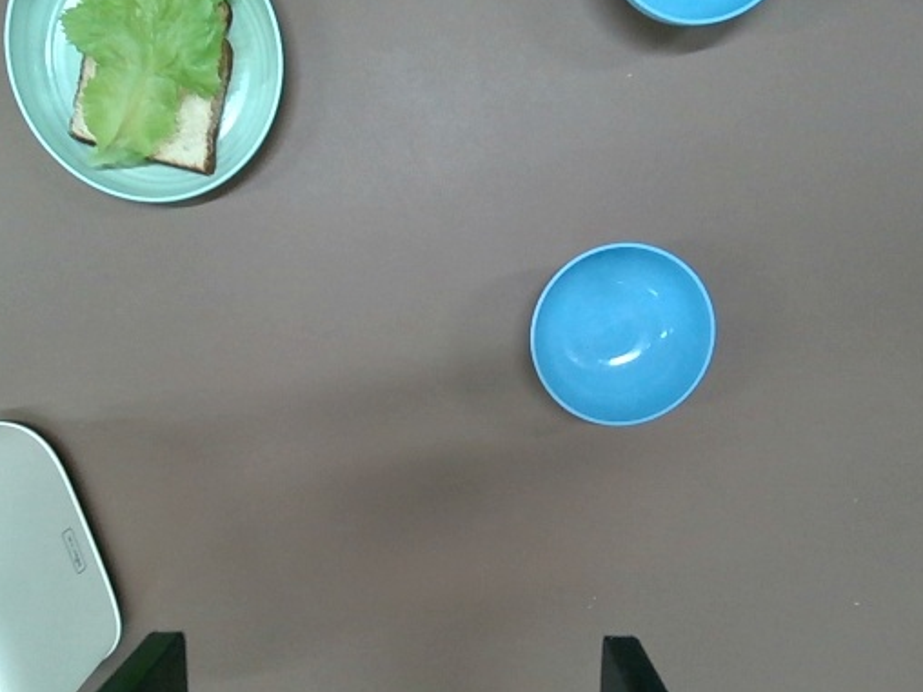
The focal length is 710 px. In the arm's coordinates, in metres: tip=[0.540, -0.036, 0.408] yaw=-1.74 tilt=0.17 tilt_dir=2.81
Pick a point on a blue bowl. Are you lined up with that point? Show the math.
Blue bowl: pixel (624, 322)
Spot straight below the gripper: (442, 333)
Error right in the picture ≈ 0.142 m
Error up in the picture ≈ 0.009 m
Picture right, in the arm's axes = (cos(yaw), sin(yaw)) = (cos(-1.74), sin(-1.74)) = (-0.168, -0.986)
Picture up, in the arm's axes = (-sin(yaw), cos(yaw)) = (0.986, -0.168)
Move = error right · picture right + error up · picture up = 0.142 · (-0.168, -0.986) + 0.009 · (0.986, -0.168) = (-0.015, -0.142) m
Target = tip + move = (0.540, -0.036) + (-0.015, -0.142) = (0.525, -0.178) m
Length of the move = √((-0.015)² + (-0.142)²) = 0.143 m
Lined up (within 0.02 m)? 0.143 ≥ 0.02, so no
